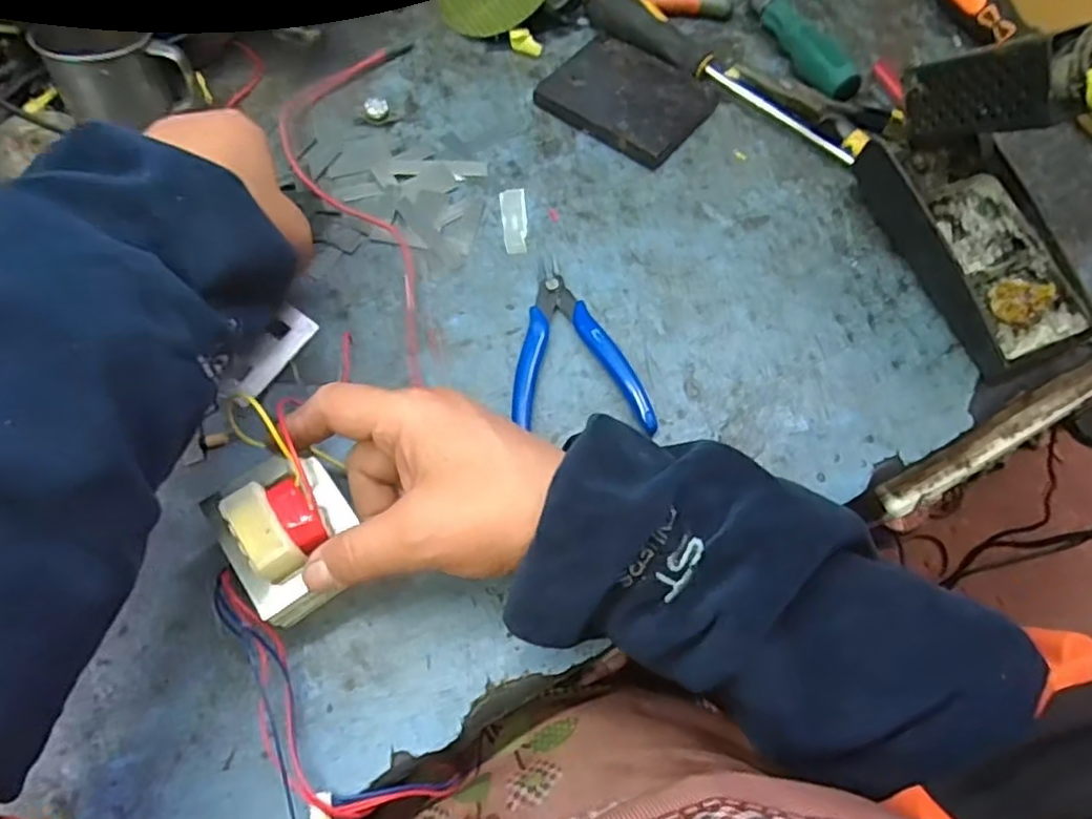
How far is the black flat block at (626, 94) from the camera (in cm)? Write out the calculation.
Edge pixels: (563, 63), (691, 135)
Real size ≈ 10.3 cm
Apparent size = √((691 - 563)² + (135 - 63)²) = 147 px
Focal length ≈ 690 px
Distance = focal length × real size / apparent size = 690 × 10.3 / 147 = 48.3 cm
